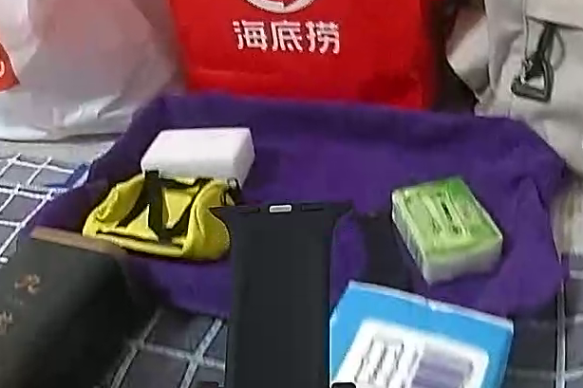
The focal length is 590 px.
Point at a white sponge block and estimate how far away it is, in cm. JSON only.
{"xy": [197, 155], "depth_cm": 44.3}
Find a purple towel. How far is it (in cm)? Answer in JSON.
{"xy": [359, 157], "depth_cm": 46.8}
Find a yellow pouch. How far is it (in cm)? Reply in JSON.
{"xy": [169, 214], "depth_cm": 40.8}
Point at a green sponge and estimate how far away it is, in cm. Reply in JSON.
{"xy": [446, 224], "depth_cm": 36.8}
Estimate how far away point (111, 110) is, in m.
0.525
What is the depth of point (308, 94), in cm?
49.4
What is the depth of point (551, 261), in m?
0.327
